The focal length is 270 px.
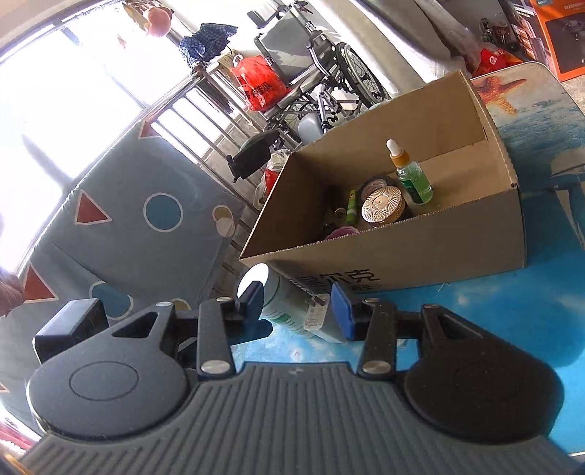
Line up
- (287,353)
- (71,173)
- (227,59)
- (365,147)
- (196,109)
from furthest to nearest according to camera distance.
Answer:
(227,59)
(196,109)
(71,173)
(365,147)
(287,353)

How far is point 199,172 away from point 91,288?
90.2cm

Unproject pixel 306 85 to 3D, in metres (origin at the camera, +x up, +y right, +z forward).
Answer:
(0.704, 0.052, 1.283)

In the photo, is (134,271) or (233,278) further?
(233,278)

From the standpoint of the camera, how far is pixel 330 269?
293mm

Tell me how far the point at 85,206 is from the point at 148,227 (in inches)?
14.19

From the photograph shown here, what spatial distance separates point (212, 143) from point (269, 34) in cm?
86.2

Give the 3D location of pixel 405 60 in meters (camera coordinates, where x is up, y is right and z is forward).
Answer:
(0.800, 0.537, 1.099)

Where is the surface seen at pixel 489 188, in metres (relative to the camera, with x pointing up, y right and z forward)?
(0.042, 0.238, 0.276)

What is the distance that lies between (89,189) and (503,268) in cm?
150.6

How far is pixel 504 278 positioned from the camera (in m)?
0.206

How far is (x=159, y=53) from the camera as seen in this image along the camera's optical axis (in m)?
1.696

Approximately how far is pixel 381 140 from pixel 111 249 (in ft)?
4.110

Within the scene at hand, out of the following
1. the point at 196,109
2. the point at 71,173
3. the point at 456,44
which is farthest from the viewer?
the point at 196,109

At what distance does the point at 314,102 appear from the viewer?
5.431 feet

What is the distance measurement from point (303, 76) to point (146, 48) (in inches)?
51.46

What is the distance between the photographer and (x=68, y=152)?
1149 millimetres

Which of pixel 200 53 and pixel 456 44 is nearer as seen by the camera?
pixel 456 44

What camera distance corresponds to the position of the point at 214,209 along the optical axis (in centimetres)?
156.2

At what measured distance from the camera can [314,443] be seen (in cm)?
3.6

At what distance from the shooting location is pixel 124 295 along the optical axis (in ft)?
3.533

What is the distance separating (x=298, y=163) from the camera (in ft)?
1.524
